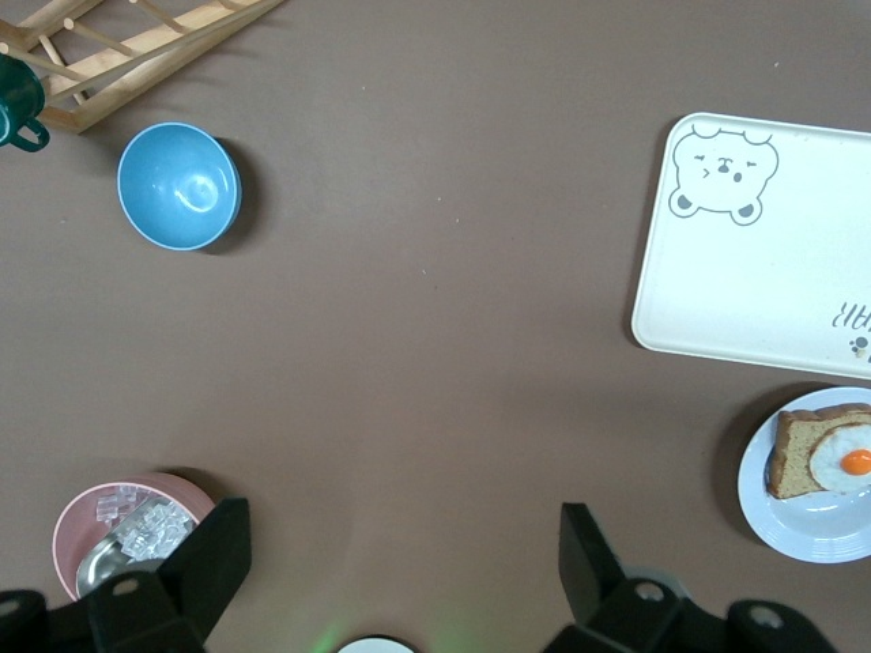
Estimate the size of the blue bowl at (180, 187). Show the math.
Actual span: about 13.4 cm
Edges: (135, 228), (219, 144)
Span in pixels = sqrt((219 - 135)^2 + (228 - 144)^2) = 119 px
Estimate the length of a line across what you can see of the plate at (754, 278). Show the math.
Actual span: about 26.7 cm
Edges: (749, 362), (781, 123)
Span in pixels = sqrt((781 - 749)^2 + (362 - 123)^2) = 241 px
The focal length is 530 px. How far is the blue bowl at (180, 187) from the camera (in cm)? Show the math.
Depth = focal length * actual span / span in pixels = 530 * 13.4 / 119 = 59.7 cm
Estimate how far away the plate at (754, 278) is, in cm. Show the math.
Depth = focal length * actual span / span in pixels = 530 * 26.7 / 241 = 58.7 cm
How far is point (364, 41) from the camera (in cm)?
58.0
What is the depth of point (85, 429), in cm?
68.2
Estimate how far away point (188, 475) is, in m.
0.687
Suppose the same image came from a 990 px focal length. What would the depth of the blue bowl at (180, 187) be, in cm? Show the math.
Depth = focal length * actual span / span in pixels = 990 * 13.4 / 119 = 111.5 cm
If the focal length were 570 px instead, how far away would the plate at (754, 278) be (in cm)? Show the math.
Depth = focal length * actual span / span in pixels = 570 * 26.7 / 241 = 63.1 cm
